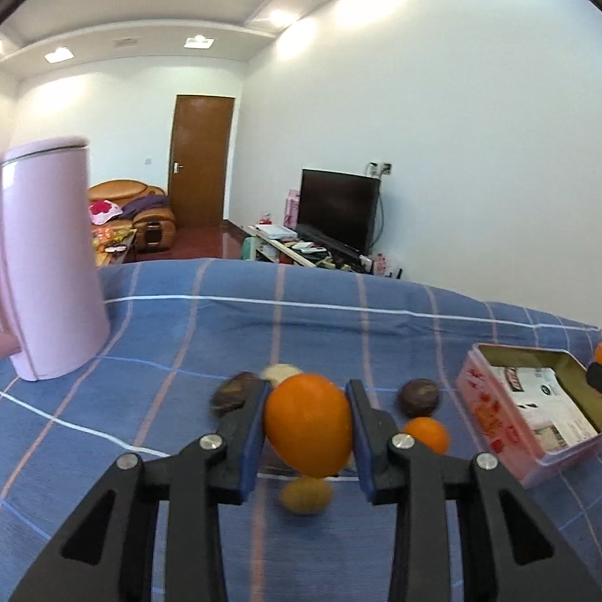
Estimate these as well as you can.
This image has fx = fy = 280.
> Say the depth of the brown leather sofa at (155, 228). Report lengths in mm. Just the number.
2647
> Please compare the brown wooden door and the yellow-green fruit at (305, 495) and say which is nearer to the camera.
yellow-green fruit
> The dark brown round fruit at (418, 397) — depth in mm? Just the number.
219
